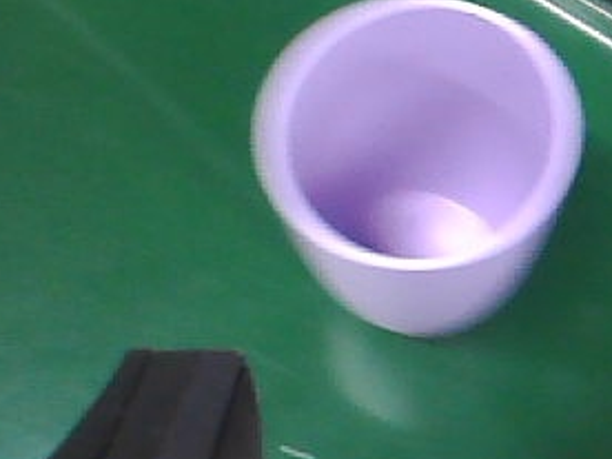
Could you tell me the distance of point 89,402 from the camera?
0.360 m

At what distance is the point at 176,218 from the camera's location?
0.376m

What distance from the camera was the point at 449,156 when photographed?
345mm

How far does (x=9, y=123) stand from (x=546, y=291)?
0.630 feet

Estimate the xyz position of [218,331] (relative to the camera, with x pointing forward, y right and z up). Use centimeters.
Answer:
(36.3, -2.7, -3.2)

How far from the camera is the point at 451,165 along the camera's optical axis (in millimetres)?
348

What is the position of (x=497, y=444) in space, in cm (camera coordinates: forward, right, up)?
(34.0, 5.9, -6.6)

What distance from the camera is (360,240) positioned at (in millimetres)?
359

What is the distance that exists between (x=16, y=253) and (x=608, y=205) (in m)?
0.196

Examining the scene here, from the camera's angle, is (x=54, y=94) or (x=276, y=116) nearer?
(x=276, y=116)

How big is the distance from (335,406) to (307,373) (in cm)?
1.4

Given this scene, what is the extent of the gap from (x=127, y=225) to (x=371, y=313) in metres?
0.098

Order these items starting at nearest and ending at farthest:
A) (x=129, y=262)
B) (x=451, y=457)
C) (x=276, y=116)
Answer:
(x=276, y=116) → (x=451, y=457) → (x=129, y=262)

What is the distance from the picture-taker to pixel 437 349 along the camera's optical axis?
35.2 centimetres

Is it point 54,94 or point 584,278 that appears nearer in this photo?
point 584,278

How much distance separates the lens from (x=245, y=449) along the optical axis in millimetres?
111

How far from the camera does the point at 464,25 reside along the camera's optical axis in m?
0.286

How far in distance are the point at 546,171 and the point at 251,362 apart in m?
0.136

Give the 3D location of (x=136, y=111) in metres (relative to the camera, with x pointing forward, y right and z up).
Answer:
(0.390, -0.058, 0.041)

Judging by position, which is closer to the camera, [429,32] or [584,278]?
[429,32]

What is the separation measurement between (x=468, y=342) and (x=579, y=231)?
0.053 meters

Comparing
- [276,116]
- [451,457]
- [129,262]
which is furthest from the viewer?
[129,262]

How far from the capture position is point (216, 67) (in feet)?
1.289
